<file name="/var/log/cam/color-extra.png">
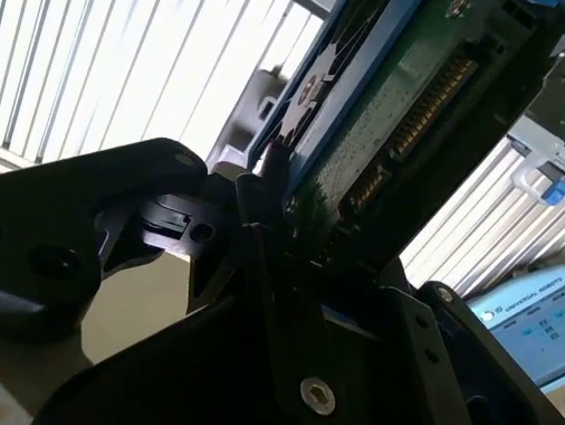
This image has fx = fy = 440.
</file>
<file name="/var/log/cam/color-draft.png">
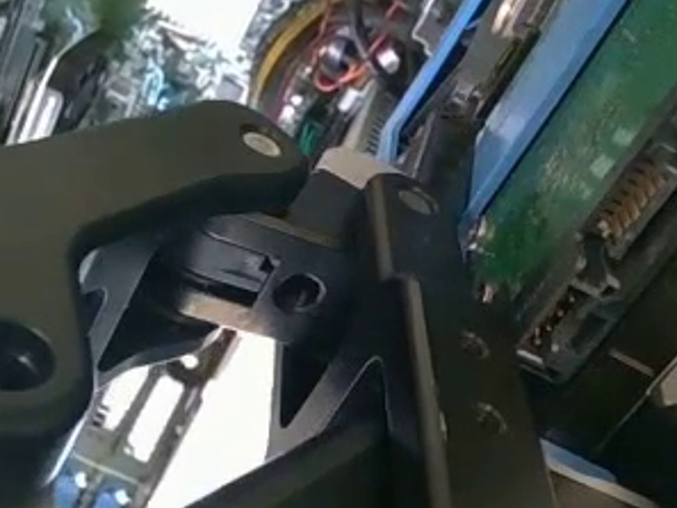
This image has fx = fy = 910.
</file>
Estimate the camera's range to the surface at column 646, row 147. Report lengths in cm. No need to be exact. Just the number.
10
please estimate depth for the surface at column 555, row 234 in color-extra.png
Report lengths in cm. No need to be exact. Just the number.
55
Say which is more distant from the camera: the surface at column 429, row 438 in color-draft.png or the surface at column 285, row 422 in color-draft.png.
surface at column 285, row 422 in color-draft.png
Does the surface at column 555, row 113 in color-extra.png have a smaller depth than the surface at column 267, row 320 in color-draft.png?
no
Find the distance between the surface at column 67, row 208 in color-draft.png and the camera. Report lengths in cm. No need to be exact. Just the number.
9
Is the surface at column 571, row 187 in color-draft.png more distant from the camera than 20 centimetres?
no
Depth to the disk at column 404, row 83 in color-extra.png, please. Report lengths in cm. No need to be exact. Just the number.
10
